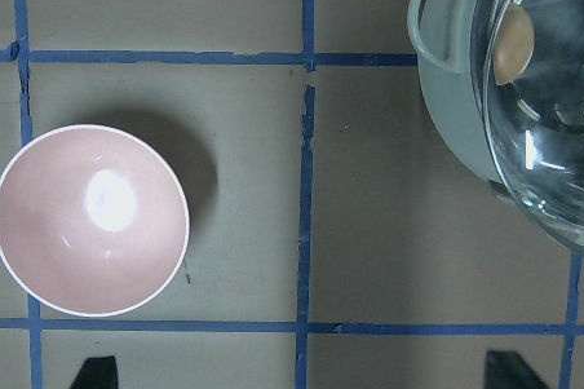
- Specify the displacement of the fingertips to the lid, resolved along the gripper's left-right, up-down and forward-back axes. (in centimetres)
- 23.6 centimetres right, 8.0 centimetres up, 32.1 centimetres forward.
